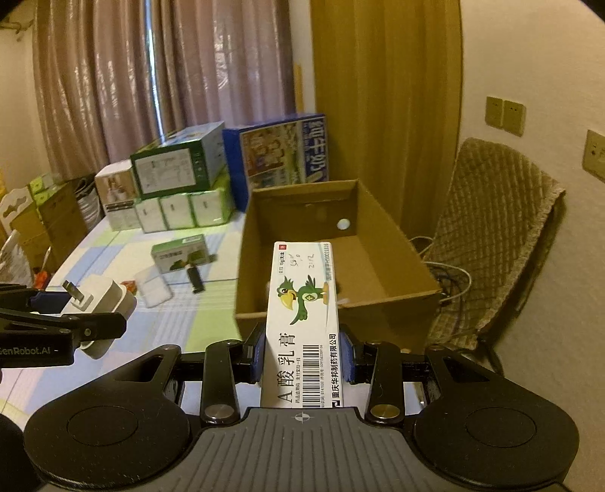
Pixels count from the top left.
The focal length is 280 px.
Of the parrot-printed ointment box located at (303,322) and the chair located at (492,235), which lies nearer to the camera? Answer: The closer one is the parrot-printed ointment box.
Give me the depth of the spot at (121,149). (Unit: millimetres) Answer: Estimated at 1461 millimetres.
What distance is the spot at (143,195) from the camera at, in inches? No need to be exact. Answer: The depth is 25 inches.
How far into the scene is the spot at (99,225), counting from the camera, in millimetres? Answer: The camera is 776 millimetres from the spot at (99,225).
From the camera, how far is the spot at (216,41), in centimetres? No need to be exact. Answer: Estimated at 117 centimetres.
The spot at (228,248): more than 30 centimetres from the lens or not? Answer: Yep.
